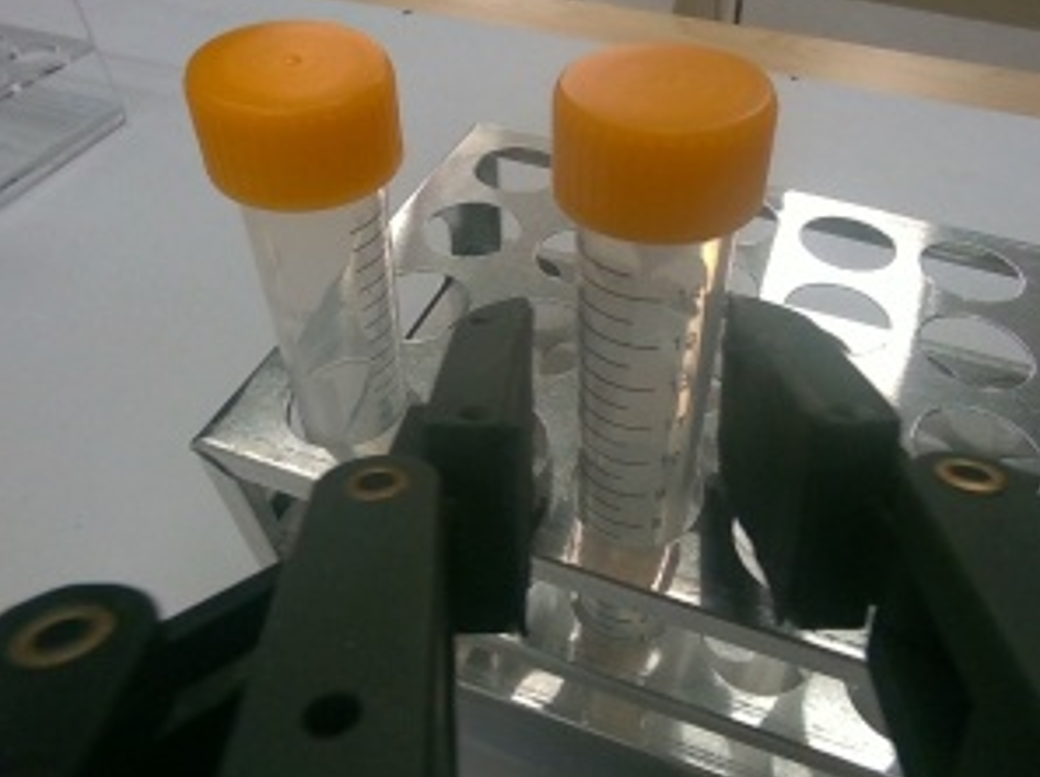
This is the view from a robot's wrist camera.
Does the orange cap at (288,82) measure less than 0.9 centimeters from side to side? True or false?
false

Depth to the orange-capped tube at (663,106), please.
It's about 6.7 centimeters away.

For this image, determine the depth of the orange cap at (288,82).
Approximately 7.5 centimeters.

